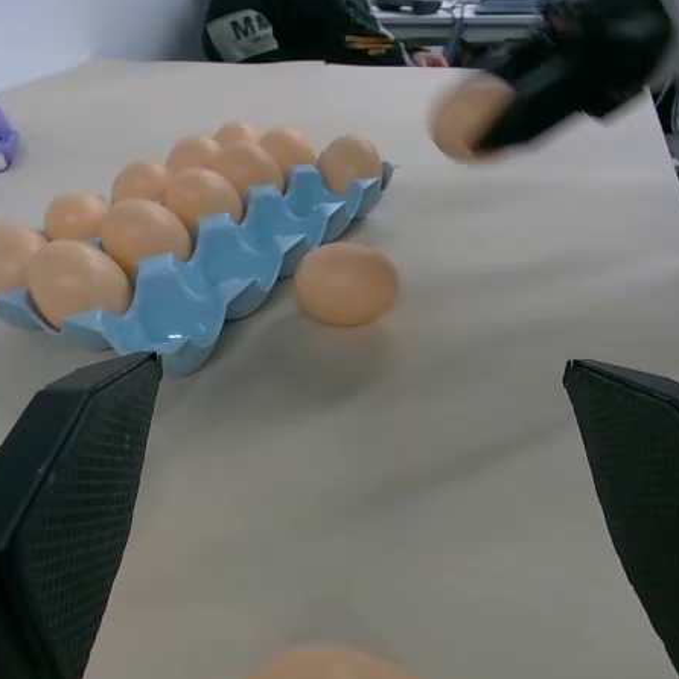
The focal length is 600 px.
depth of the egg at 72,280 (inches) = 10.1
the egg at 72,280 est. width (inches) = 1.5
